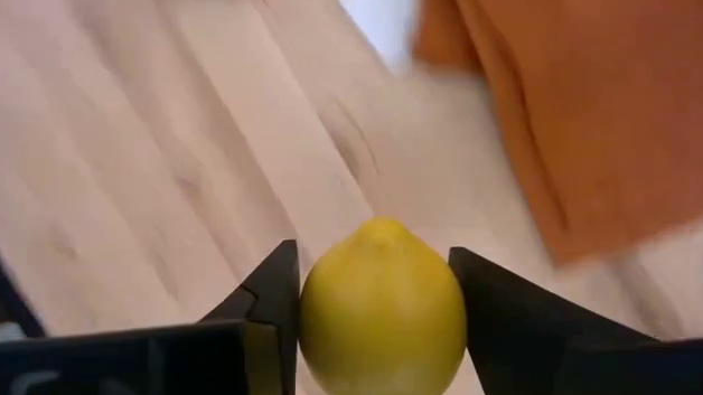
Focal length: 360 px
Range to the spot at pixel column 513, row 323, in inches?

Somewhere near 2.9 inches.

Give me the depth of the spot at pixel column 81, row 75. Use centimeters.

21.0 centimeters, roughly.

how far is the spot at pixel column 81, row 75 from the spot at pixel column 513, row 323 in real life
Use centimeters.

roughly 25.5 centimeters

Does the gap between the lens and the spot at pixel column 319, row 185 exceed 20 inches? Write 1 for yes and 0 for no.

0

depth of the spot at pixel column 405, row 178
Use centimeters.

It's 18.8 centimeters away.

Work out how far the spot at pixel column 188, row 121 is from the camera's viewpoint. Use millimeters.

Its depth is about 203 millimeters.

